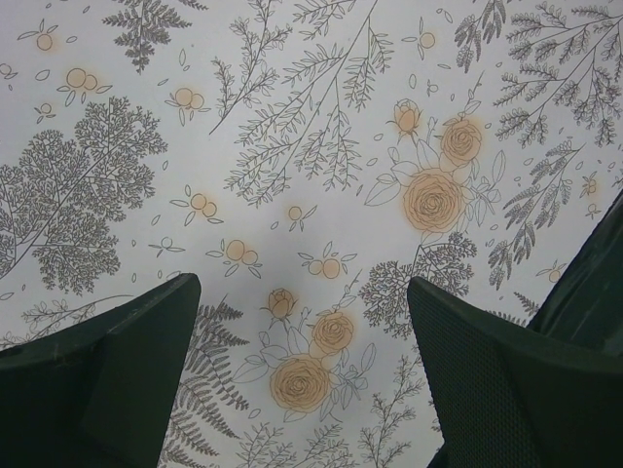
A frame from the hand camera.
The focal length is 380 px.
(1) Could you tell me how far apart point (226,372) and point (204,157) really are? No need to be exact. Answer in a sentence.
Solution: From point (226,372) to point (204,157) it is 5 inches.
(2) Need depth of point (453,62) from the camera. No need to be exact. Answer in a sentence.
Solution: Point (453,62) appears at a camera distance of 9 inches.
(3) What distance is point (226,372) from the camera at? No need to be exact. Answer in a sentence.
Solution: Point (226,372) is at a depth of 10 inches.
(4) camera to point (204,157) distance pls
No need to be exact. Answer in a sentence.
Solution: In camera coordinates, point (204,157) has a depth of 9 inches.
